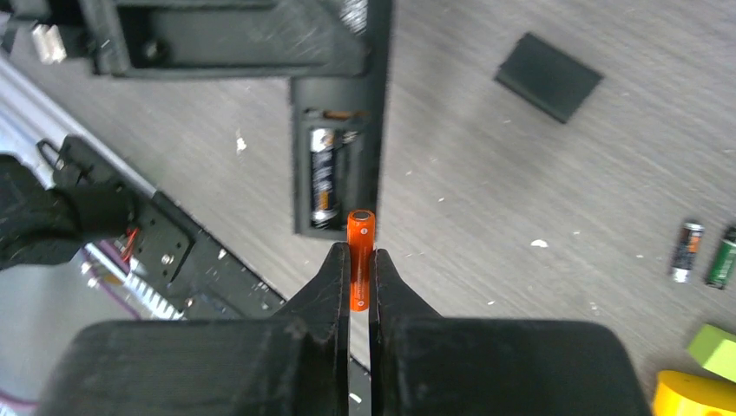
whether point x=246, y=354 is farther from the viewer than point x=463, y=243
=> No
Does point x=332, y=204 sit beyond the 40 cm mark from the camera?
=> No
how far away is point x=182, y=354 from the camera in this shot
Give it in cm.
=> Roughly 3.2 cm
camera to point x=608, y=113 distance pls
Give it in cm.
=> Roughly 26.2 cm
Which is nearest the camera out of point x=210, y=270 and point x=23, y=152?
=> Point x=210, y=270
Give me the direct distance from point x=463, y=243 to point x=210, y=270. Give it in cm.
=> Roughly 26.4 cm
